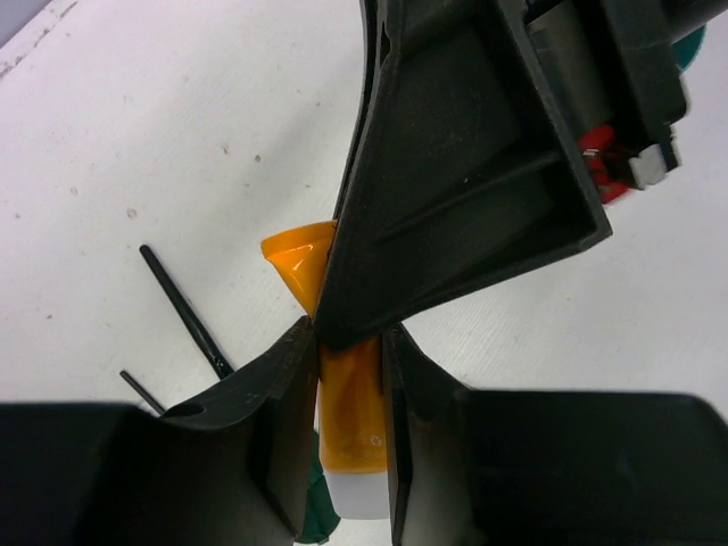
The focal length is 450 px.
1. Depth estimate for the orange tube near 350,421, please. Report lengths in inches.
roughly 5.8 inches
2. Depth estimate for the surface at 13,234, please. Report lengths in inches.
roughly 13.1 inches
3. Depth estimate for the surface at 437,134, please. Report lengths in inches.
roughly 4.1 inches
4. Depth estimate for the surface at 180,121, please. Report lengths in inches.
roughly 14.2 inches
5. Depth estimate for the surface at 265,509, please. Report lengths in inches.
roughly 2.8 inches
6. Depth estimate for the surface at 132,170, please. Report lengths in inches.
roughly 13.8 inches
